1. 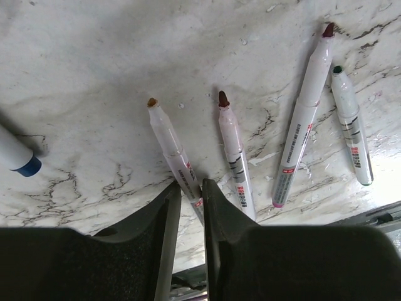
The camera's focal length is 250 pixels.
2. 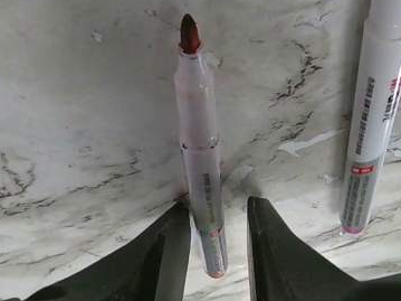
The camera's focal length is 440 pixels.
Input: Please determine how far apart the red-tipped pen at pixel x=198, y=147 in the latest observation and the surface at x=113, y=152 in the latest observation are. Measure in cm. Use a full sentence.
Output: distance from the red-tipped pen at pixel x=198, y=147 in the latest observation to the surface at x=113, y=152 in the latest observation is roughly 2.4 centimeters
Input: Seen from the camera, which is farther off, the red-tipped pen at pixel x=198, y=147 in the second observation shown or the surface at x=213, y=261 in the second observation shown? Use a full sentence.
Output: As for the red-tipped pen at pixel x=198, y=147 in the second observation shown and the surface at x=213, y=261 in the second observation shown, the farther away is the surface at x=213, y=261 in the second observation shown.
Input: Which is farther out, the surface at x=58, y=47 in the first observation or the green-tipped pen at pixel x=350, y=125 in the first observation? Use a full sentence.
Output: Of the surface at x=58, y=47 in the first observation and the green-tipped pen at pixel x=350, y=125 in the first observation, the camera is farther from the green-tipped pen at pixel x=350, y=125 in the first observation.
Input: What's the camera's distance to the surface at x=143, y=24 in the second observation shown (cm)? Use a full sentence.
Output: The range from the camera to the surface at x=143, y=24 in the second observation shown is 8.3 centimeters.
